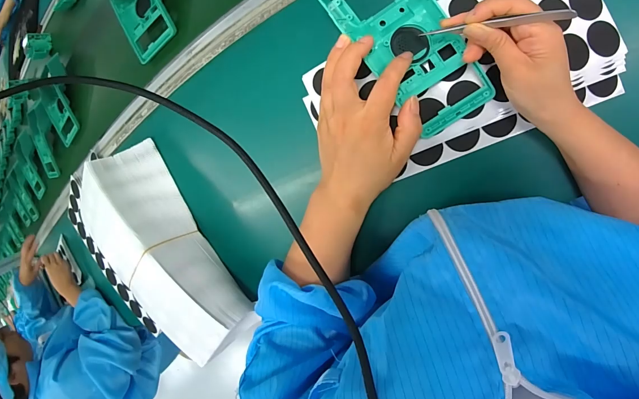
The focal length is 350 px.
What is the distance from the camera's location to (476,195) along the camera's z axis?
31.7 cm

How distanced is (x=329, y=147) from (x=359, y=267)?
5.75 inches

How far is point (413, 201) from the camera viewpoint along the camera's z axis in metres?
0.344

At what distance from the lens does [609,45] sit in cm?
20.7

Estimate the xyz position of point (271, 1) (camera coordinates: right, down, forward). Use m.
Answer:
(-0.062, -0.214, 0.340)

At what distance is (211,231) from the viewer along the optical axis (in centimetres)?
47.2

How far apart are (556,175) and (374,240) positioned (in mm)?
201

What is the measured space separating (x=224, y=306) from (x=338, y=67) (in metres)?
0.298

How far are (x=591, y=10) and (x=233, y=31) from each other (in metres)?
0.381

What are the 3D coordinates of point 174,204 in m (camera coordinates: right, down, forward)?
(-0.202, 0.009, 0.453)

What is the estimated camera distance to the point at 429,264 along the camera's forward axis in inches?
8.73

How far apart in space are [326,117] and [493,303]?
0.200 metres

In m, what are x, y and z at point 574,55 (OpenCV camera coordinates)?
(0.219, -0.128, 0.227)

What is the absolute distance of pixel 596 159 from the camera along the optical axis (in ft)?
0.682

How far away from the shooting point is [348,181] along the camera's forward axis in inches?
12.13

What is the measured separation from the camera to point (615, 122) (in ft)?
0.752

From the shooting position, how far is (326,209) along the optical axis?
317 millimetres
